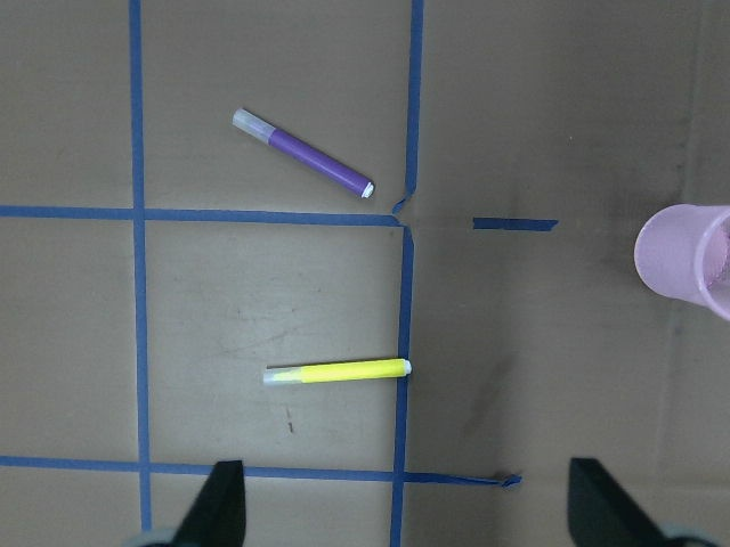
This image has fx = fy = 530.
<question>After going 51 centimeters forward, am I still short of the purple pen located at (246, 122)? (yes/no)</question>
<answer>No.</answer>
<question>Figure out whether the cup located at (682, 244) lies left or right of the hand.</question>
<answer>right</answer>
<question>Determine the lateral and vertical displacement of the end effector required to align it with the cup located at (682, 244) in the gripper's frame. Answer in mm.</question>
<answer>right: 219, up: 56</answer>
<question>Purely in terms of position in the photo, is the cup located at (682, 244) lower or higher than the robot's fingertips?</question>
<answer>Higher.</answer>
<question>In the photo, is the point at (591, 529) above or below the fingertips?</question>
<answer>Below.</answer>
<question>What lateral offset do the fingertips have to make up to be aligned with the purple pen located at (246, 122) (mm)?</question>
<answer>left: 116</answer>
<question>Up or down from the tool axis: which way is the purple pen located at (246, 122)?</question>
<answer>up</answer>
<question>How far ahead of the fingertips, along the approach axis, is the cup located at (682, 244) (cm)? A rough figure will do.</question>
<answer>23</answer>
